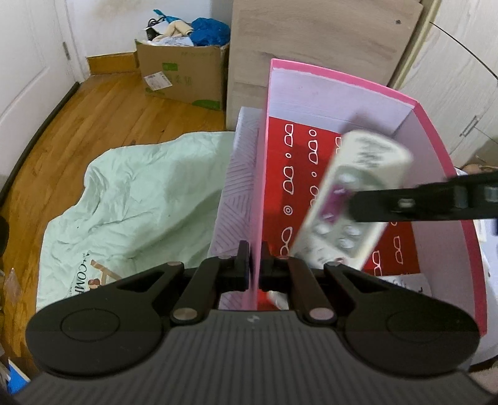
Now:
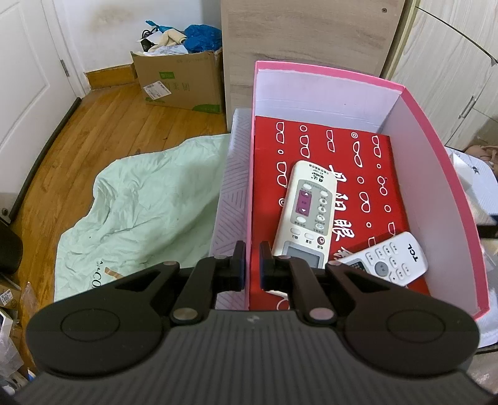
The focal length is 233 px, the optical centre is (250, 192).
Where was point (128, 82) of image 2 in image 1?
[129, 71]
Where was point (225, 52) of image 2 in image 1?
[232, 48]
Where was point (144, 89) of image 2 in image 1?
[145, 79]
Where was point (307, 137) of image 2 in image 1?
[315, 143]
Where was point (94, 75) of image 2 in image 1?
[96, 61]
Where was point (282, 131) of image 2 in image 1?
[290, 134]
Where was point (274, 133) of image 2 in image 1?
[282, 135]
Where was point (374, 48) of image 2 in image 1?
[383, 59]
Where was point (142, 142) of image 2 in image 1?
[138, 133]
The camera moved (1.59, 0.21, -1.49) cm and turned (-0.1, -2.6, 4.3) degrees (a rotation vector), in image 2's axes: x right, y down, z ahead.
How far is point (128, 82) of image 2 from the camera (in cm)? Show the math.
In image 1: (129, 71)
Lens distortion: too large to triangulate
Depth ≈ 98.8 cm
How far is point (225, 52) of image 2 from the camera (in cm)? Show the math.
In image 1: (232, 48)
Lens distortion: too large to triangulate
Depth ≈ 54.3 cm
